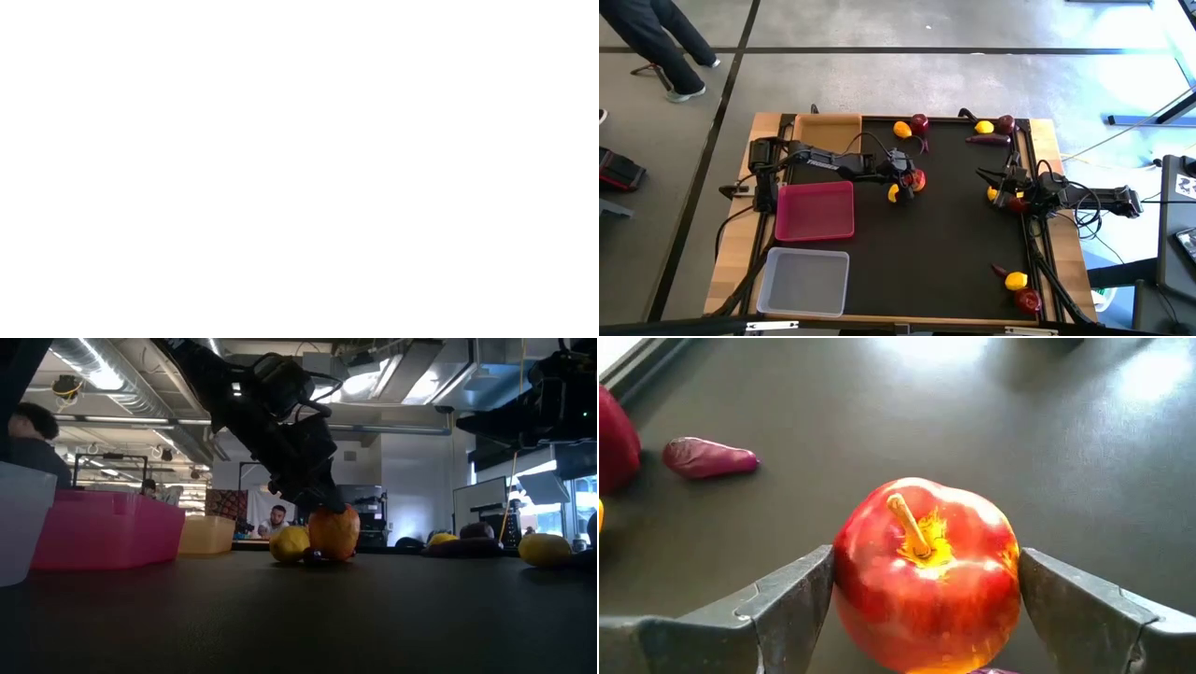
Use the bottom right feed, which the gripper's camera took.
Q1. How far in front of the tool tip does the purple root @ (709, 457) sit along the gripper's pointing direction, ignoring sideways offset?
A1. ~9.8 cm.

Q2. Which way is the purple root @ (709, 457), left or right of the gripper jaws?
A2. Left.

Q3. What's the sideways correction so the jaws line up with the red apple @ (926, 572)?
A3. Left 0.2 cm.

Q4. Quick one: in the hand's frame, is the purple root @ (709, 457) up or down from the tool line, and how far?
A4. Up 2.0 cm.

